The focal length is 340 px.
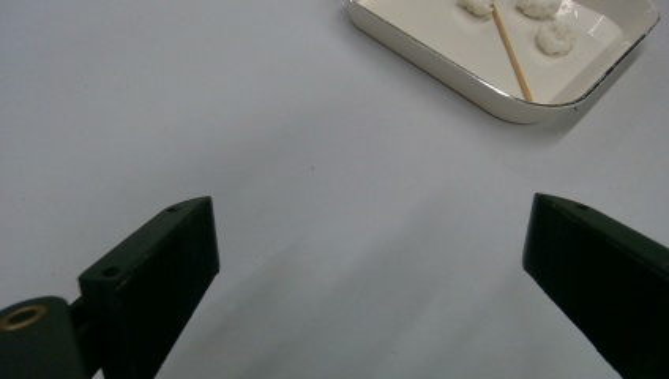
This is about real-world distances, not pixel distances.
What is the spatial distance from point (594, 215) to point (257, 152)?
122mm

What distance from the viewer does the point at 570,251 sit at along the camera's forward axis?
0.077 meters

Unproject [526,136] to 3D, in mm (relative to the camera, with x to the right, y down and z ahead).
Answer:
(93, -26, 166)

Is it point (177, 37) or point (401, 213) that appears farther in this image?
point (177, 37)

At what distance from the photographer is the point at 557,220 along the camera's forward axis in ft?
0.264

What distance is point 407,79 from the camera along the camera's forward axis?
0.184 meters

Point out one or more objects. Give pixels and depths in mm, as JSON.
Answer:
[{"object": "tray", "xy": [441, 67], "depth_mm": 171}]

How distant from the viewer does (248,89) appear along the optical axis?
174mm

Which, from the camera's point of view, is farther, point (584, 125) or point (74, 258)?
point (584, 125)

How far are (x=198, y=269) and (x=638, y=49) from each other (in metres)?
0.275

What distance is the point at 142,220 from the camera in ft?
0.432

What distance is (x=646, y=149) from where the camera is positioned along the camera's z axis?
0.543 ft

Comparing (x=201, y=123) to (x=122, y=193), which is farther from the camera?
(x=201, y=123)

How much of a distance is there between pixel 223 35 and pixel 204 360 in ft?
0.562

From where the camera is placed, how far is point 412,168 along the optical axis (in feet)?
0.500

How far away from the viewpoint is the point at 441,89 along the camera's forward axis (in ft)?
0.596

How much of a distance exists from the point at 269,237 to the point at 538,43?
7.50 inches

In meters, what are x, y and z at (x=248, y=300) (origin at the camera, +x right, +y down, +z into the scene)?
(-0.030, 0.038, 0.118)
